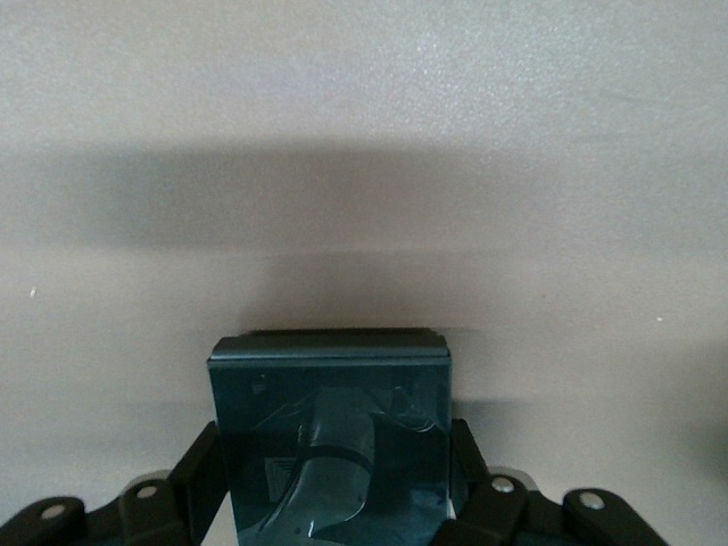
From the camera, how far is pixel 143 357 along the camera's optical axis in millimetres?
150

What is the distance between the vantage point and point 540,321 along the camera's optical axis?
0.141m

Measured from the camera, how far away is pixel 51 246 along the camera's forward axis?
0.139m

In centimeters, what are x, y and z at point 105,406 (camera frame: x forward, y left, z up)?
(15.7, 9.4, -4.7)

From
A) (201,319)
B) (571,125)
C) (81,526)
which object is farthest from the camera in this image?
(201,319)

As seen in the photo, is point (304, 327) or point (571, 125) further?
point (304, 327)

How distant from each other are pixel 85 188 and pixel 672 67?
6.74 inches

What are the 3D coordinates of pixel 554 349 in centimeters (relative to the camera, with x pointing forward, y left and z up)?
(14.4, -6.2, -2.5)

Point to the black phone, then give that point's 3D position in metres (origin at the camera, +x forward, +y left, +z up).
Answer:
(330,438), at (0.133, 0.011, -0.050)

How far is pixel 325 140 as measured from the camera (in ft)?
0.415

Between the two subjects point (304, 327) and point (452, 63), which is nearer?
point (452, 63)

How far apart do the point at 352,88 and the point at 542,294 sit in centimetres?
8.5

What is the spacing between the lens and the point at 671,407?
0.150 meters

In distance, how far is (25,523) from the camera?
0.096 metres

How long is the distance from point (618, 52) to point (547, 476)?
14.0 centimetres

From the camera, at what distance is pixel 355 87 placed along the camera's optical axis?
0.122m

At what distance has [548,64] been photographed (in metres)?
0.118

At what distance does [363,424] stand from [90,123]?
0.392 ft
